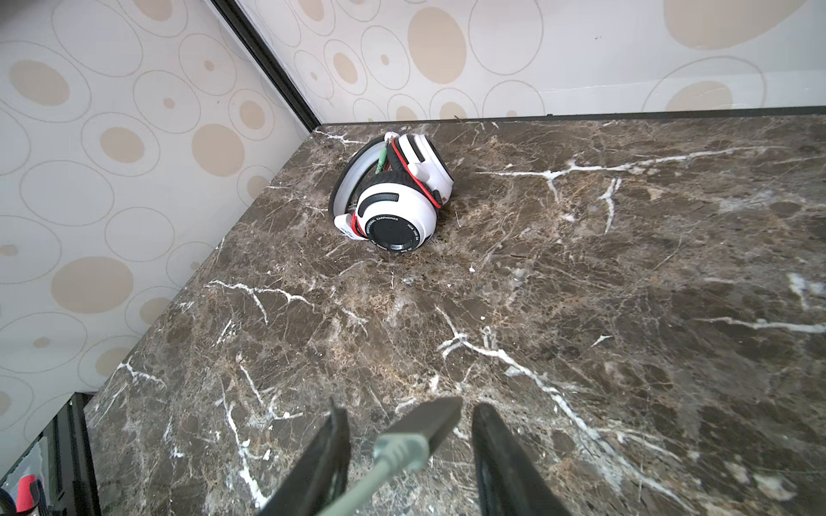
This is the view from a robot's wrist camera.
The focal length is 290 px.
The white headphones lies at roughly 31.9 centimetres from the camera.
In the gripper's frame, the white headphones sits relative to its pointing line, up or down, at 0.7 centimetres up.
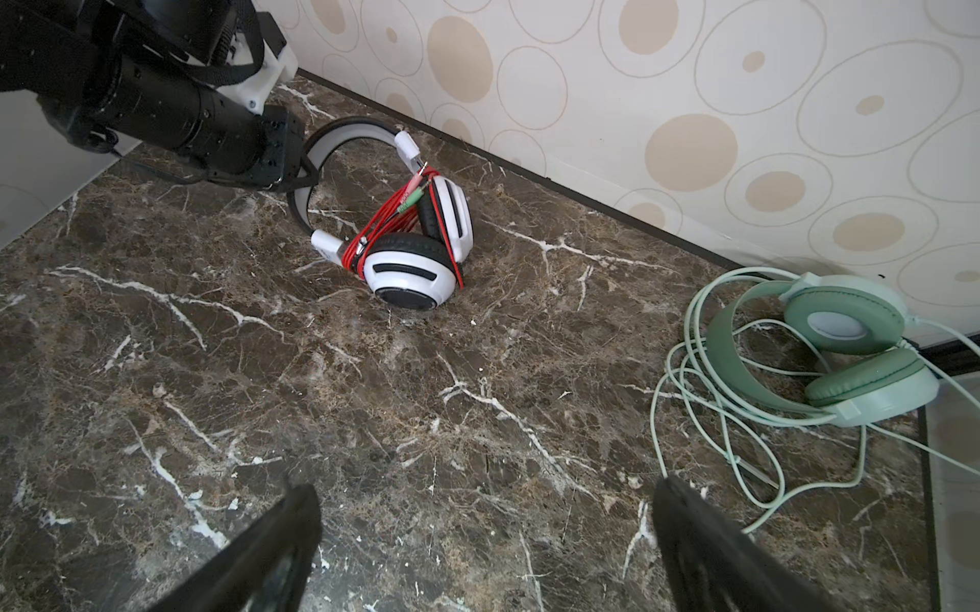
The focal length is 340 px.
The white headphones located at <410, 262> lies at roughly 34.1 centimetres from the camera.
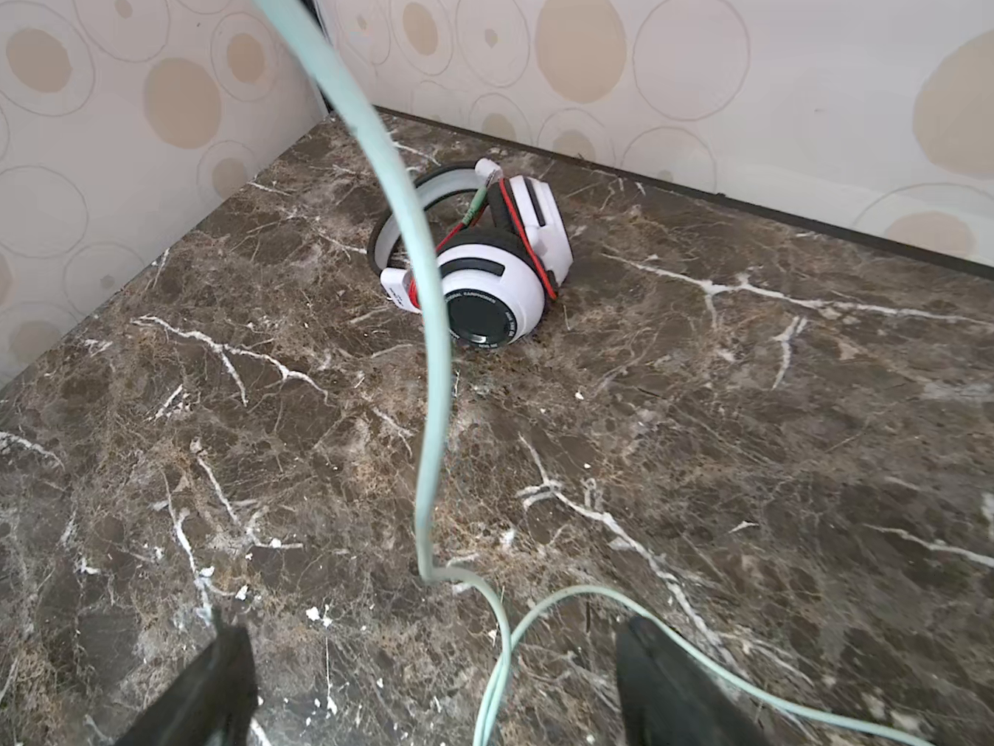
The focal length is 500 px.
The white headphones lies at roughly 37.3 centimetres from the camera.
